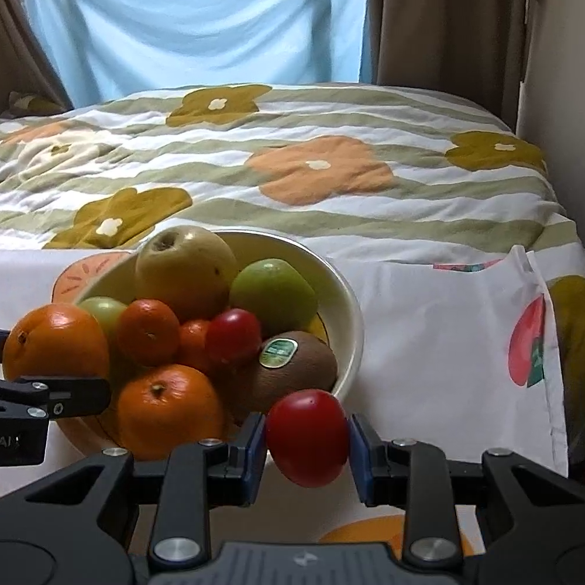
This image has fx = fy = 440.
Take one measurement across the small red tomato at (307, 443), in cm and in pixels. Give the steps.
Actual size ≈ 3.2 cm
Edge pixels: (307, 389), (307, 487)
Apparent size = 487 - 389 = 98 px
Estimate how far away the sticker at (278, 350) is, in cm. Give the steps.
Actual size ≈ 2.0 cm
Edge pixels: (267, 368), (287, 338)
Apparent size = √((287 - 267)² + (368 - 338)²) = 36 px
Depth = focal length · actual size / apparent size = 440 · 2.0 / 36 = 24.4 cm
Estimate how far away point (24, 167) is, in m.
0.95
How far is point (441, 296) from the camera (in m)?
0.32
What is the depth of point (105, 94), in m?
1.46
